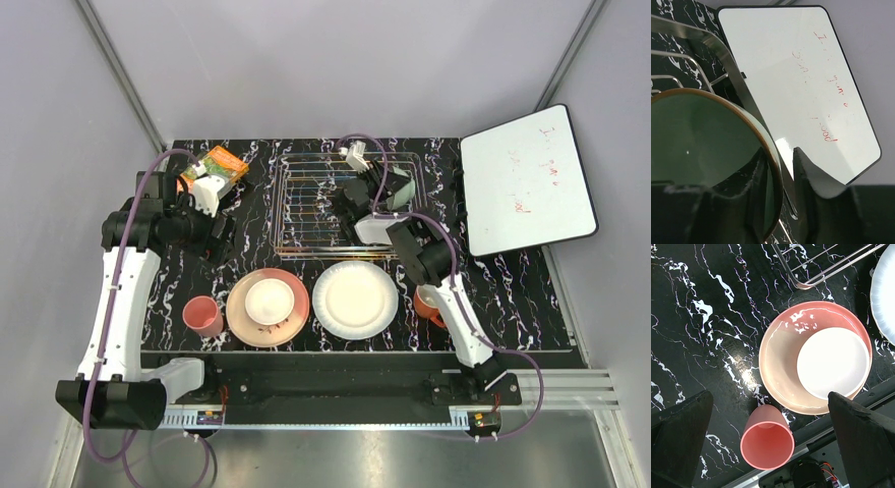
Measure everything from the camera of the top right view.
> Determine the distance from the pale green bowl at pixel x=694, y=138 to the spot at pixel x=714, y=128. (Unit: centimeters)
approximately 2.2 cm
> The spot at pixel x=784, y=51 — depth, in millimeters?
approximately 413 mm
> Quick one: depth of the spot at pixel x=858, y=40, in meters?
approximately 0.487 m
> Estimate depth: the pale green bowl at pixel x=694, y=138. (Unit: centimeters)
approximately 17.3 cm
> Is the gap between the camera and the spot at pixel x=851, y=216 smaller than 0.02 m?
no
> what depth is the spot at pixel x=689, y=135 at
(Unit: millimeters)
approximately 172 mm
